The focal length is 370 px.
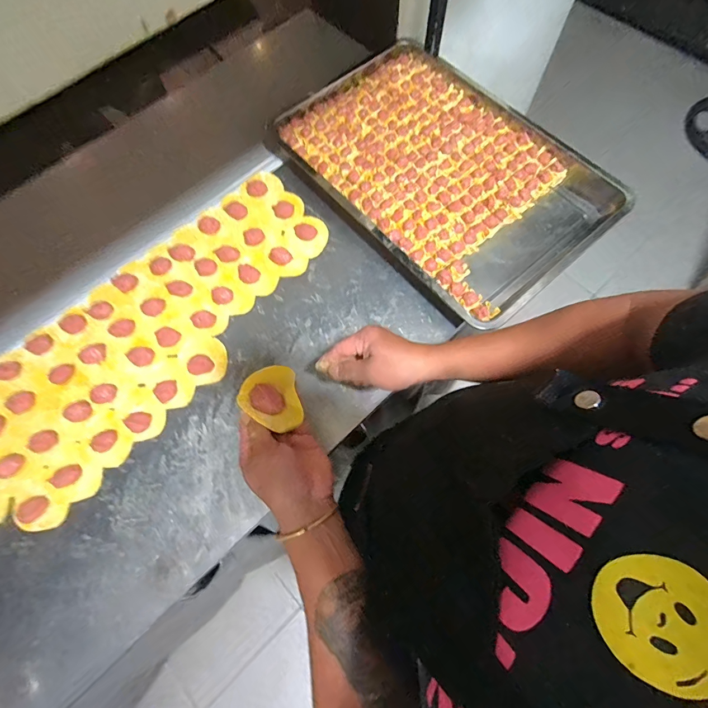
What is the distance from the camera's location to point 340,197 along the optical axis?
0.657 metres

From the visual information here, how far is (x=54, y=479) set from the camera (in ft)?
1.809

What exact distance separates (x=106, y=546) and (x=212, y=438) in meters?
0.197

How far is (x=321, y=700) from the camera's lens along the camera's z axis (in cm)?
32.4

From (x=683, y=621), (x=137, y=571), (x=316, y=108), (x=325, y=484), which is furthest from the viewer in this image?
(x=316, y=108)

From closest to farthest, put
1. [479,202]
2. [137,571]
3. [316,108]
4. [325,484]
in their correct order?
[325,484], [137,571], [479,202], [316,108]

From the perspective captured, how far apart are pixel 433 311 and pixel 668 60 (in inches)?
92.51

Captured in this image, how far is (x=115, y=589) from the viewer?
0.502 meters

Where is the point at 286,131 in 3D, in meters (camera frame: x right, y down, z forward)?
(-0.131, -0.429, 0.721)

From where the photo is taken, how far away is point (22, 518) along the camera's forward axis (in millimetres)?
534

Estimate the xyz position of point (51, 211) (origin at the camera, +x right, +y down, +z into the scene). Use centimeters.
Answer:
(-56.8, -26.7, 70.1)

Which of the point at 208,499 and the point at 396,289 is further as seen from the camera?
the point at 396,289

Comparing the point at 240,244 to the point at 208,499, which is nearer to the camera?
the point at 208,499

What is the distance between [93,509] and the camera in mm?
539

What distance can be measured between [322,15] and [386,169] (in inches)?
15.98

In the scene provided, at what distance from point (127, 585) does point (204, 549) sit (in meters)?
0.108

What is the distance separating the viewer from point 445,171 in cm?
68.6

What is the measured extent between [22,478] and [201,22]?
866 millimetres

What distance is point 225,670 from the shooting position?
3.831 ft

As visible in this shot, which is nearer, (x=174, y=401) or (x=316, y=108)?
(x=174, y=401)

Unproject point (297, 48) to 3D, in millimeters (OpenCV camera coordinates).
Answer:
(-123, -668, 817)

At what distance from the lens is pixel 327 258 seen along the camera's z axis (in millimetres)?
671

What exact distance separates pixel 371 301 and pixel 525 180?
357mm
